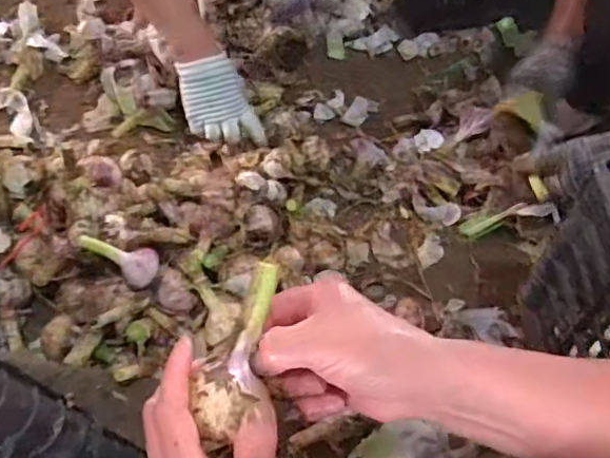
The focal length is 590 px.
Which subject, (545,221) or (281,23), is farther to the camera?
(281,23)

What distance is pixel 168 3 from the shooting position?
2.466ft

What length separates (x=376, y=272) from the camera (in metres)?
0.748

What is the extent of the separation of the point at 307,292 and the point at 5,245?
50.9 centimetres

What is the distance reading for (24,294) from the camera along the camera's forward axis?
69.9 centimetres

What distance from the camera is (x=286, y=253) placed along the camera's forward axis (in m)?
0.709

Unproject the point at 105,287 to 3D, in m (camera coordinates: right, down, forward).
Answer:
(-0.223, 0.065, 0.650)

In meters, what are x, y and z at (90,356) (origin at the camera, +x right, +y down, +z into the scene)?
(-0.236, 0.139, 0.639)

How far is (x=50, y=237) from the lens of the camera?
0.709m

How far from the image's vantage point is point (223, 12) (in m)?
0.925

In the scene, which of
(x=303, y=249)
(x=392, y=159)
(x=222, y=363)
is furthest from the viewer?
(x=392, y=159)

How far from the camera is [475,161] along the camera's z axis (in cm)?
83.0

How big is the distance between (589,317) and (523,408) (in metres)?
0.268

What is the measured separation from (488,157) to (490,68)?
0.681 feet

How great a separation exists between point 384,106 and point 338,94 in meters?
0.074

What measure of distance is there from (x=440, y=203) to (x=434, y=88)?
22.9cm

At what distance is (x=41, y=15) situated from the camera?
988mm

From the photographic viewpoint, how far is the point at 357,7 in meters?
0.955

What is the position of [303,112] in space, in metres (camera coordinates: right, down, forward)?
(-0.002, -0.182, 0.912)

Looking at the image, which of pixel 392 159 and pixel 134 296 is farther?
pixel 392 159

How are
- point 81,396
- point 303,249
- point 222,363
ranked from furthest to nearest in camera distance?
point 303,249 → point 81,396 → point 222,363

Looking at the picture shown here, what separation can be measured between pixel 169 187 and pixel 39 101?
0.354 metres

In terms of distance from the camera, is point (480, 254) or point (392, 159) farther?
point (392, 159)
